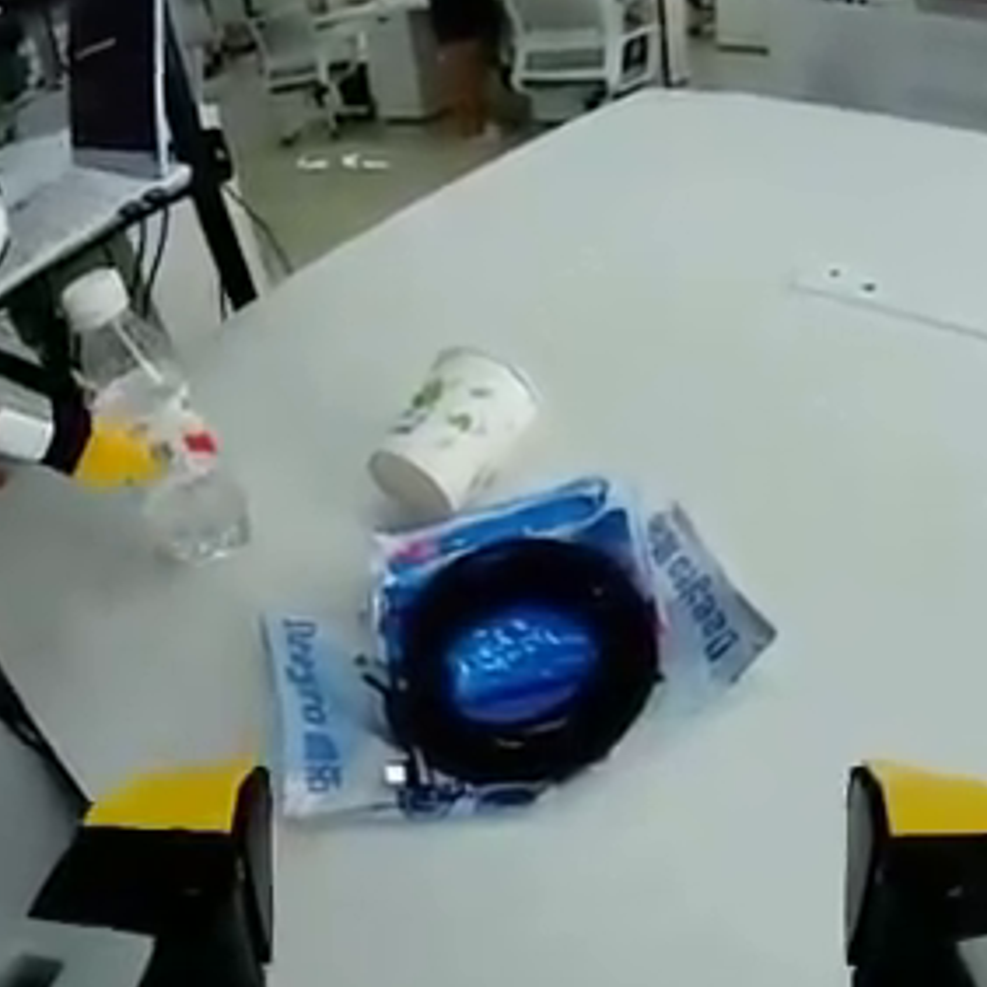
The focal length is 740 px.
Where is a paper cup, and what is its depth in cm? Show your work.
Pixel: (470, 414)
Opposite edges: (406, 505), (503, 363)
Size in pixels = √((503 − 406)² + (505 − 363)²) = 172 px
True size ≈ 9.1 cm
Depth = focal length × true size / size in pixels = 740 × 9.1 / 172 = 39.2 cm
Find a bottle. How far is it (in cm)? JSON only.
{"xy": [197, 509], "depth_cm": 36.1}
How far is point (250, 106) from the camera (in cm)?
435.2
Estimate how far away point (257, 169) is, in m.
3.835
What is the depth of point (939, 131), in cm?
87.1
